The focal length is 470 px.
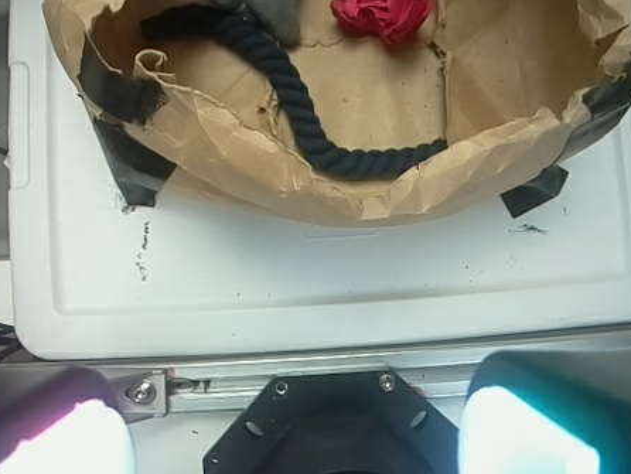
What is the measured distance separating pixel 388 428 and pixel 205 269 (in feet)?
0.458

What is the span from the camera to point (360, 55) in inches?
11.37

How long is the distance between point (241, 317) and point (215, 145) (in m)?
0.149

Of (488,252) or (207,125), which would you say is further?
(488,252)

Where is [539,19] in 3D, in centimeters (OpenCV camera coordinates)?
(13.7, -13.2, 28.3)

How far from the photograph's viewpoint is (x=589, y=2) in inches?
7.52

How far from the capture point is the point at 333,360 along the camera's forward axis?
0.290 metres

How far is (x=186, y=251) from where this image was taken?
288 mm

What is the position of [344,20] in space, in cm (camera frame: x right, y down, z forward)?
(1.7, -12.6, 27.0)

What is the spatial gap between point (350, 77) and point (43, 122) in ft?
0.658

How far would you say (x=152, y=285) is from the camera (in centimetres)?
28.6

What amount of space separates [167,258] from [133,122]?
0.135 m

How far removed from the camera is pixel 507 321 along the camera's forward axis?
29.1 centimetres

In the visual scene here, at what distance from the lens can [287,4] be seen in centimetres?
26.3

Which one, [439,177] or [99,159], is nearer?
[439,177]

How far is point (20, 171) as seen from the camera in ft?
0.934

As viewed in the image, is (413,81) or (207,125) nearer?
(207,125)

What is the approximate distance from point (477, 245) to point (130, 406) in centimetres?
23.9

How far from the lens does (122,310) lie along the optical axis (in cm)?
28.4

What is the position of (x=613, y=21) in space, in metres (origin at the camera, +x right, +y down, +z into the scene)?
(0.122, -0.087, 0.187)

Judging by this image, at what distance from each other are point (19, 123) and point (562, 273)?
361 mm
